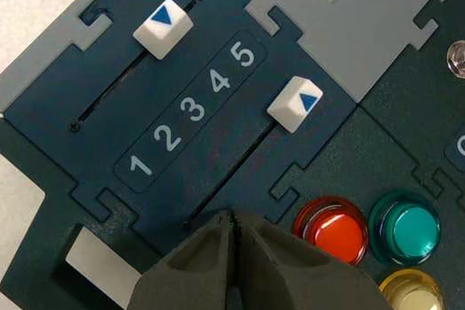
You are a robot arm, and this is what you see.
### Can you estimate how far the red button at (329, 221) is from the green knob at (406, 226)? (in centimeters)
3.3 centimeters

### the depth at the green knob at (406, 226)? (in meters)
0.154 meters

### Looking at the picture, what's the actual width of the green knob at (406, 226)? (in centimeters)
2.8 centimeters

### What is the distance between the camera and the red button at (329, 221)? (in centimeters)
14.9 centimeters

